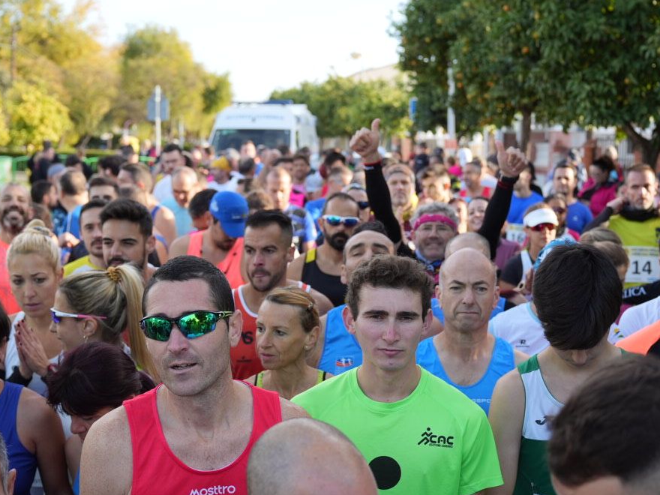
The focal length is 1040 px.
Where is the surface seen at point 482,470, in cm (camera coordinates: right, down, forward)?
(53, 77, 356)

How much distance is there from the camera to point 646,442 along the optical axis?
2053 mm

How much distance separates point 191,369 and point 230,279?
3623 millimetres

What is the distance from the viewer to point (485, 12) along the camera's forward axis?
54.1 feet

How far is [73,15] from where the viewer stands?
5970cm

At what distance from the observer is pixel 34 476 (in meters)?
4.30

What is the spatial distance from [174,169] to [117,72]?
55145mm

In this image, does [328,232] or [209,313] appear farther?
[328,232]

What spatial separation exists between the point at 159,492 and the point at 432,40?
87.1 ft

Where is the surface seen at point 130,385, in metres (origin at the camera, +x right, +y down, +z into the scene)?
(-0.81, 0.56, 4.22)

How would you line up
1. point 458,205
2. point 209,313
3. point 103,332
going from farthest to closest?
point 458,205 → point 103,332 → point 209,313

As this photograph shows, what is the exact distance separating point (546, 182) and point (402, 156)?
7.63m

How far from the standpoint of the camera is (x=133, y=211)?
21.7ft

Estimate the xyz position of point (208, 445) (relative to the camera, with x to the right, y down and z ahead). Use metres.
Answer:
(-0.39, 0.64, 3.36)

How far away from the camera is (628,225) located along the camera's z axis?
8625mm

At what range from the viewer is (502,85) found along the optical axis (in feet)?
53.8

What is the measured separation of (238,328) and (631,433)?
6.21ft

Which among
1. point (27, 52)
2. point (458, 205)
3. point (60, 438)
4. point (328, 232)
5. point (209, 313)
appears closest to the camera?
point (209, 313)

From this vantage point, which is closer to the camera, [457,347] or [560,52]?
[457,347]

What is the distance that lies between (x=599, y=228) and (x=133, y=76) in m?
67.4

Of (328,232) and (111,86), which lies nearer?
(328,232)

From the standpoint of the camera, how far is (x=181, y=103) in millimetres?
78461

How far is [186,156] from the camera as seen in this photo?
18231 millimetres
